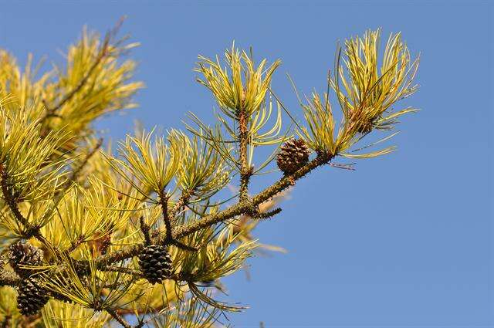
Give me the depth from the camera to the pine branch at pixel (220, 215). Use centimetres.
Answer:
122
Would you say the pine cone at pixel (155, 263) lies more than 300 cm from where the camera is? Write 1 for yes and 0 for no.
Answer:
0
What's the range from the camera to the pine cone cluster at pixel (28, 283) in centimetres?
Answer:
129
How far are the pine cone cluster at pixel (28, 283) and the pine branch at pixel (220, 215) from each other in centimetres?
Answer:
26
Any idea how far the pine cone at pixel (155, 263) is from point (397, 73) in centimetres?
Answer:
37
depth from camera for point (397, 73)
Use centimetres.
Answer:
126
